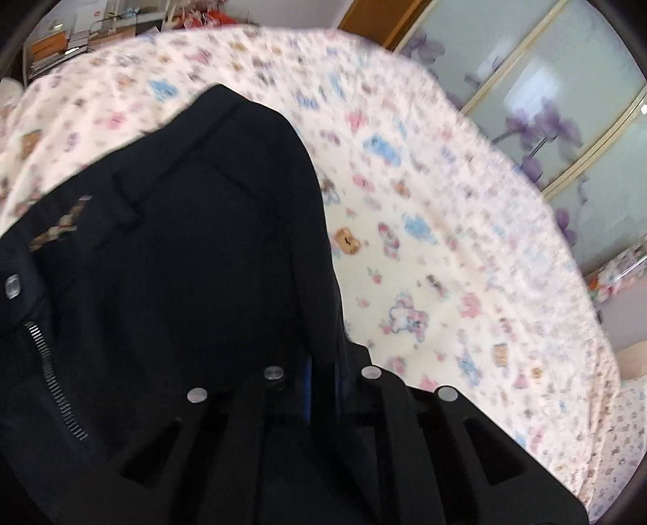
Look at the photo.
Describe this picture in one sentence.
A gripper is at a pair of black pants lying on a bed with a white sheet covered in small colourful cartoon prints, with flower-decorated panels in the background.
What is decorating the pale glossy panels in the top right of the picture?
Purple flowers
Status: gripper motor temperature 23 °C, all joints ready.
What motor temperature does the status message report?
23 °C
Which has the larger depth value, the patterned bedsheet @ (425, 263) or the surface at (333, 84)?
the surface at (333, 84)
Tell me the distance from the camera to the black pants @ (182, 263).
11.4 cm
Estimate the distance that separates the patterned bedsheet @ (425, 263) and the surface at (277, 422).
20.2 cm
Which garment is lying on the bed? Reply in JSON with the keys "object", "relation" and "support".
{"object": "black pants", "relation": "on", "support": "bed"}
